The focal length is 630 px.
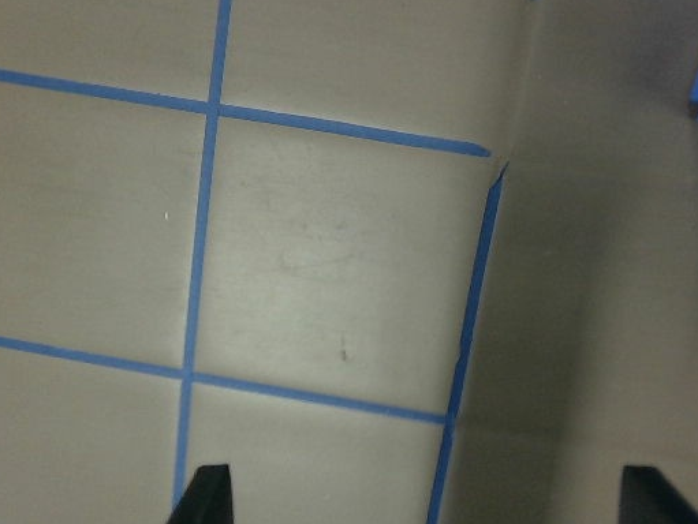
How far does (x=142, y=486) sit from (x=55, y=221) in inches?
10.18

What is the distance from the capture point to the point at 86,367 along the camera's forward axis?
0.58 meters

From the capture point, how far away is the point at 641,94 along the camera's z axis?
0.49m

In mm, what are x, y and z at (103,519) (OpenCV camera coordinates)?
(-237, 249, 609)

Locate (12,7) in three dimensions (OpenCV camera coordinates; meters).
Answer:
(-0.279, -0.212, 0.535)

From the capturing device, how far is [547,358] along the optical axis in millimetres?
531

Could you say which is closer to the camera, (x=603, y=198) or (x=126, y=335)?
(x=603, y=198)

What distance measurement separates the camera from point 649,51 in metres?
0.48

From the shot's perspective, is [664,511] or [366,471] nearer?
[664,511]

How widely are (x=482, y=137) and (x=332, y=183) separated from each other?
0.419 ft

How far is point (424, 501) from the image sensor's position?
1.858ft

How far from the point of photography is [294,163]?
52.9 centimetres

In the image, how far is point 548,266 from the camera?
20.40 inches

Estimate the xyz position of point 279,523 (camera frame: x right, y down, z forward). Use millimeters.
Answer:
(-65, 245, 588)

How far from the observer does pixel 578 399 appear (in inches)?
21.00

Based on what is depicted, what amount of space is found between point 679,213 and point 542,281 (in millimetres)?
118

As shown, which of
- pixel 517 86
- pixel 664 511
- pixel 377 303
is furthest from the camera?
pixel 377 303

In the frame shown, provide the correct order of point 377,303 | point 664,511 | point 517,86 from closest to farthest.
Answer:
point 664,511, point 517,86, point 377,303

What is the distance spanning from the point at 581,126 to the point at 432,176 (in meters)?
0.12

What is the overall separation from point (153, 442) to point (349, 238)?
0.27m

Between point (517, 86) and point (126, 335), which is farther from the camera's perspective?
point (126, 335)

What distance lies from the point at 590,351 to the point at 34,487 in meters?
0.53

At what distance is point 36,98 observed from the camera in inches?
21.50
